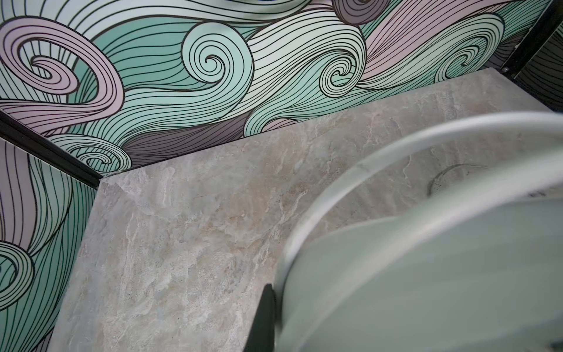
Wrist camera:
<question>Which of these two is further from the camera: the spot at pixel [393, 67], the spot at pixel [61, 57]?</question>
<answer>That's the spot at pixel [393, 67].</answer>
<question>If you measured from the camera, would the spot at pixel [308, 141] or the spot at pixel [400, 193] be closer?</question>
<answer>The spot at pixel [400, 193] is closer.</answer>
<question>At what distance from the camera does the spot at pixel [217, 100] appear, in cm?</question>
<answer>Close to 48.0 cm.</answer>
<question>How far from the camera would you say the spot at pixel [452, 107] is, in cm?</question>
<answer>That's 49.0 cm.</answer>
